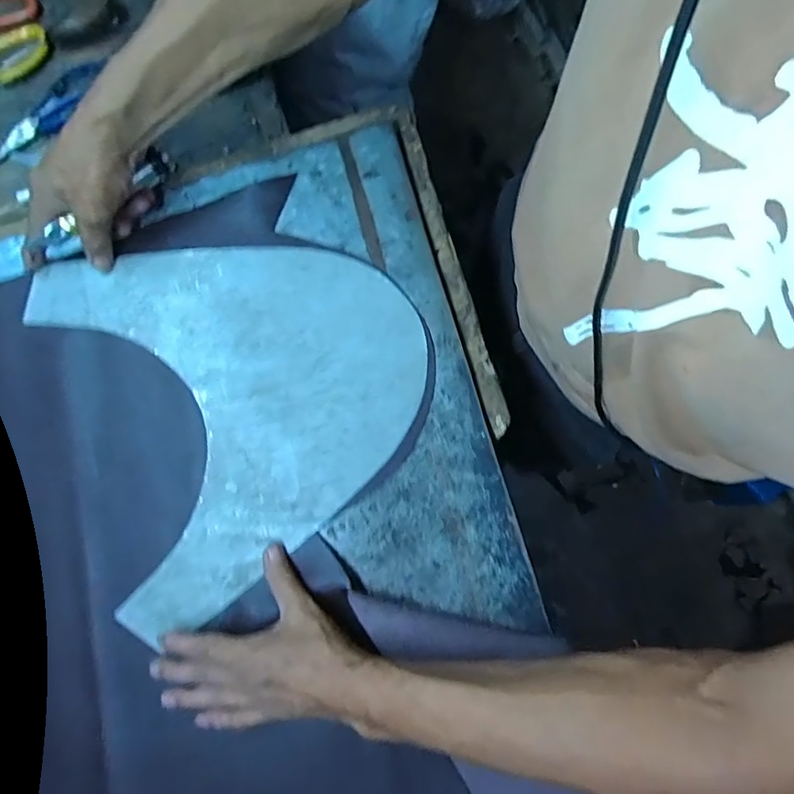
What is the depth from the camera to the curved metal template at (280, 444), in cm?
44.8
